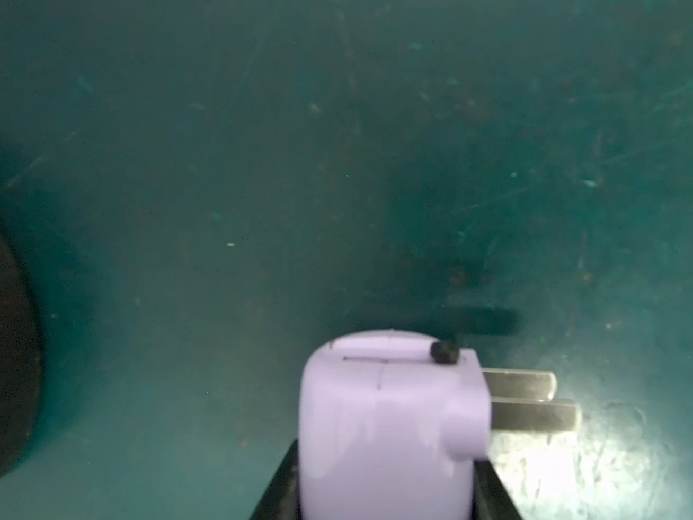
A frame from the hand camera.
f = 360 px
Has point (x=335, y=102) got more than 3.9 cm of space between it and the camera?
Yes.

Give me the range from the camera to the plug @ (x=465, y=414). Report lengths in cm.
6.2 cm.

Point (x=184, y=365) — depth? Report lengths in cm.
10.7 cm.

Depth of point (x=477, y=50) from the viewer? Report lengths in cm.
7.6 cm.

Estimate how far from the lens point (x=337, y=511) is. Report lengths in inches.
2.6 in.

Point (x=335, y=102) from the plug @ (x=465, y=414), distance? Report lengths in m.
0.070 m.

